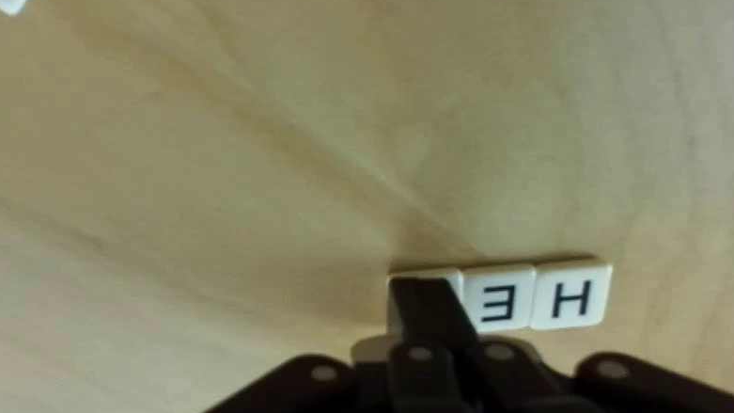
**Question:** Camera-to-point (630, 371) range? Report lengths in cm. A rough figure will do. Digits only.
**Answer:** 12

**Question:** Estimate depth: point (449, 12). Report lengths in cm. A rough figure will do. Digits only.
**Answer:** 14

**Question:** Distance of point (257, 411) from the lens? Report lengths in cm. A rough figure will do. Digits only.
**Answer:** 11

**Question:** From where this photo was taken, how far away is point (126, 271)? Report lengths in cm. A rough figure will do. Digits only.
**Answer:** 16

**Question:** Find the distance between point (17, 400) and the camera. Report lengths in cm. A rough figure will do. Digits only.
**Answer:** 18

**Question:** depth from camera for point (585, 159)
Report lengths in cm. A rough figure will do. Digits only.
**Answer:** 16

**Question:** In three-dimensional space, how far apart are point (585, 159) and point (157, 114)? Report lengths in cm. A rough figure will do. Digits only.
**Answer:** 10

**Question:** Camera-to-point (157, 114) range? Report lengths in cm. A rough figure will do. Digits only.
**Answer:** 14

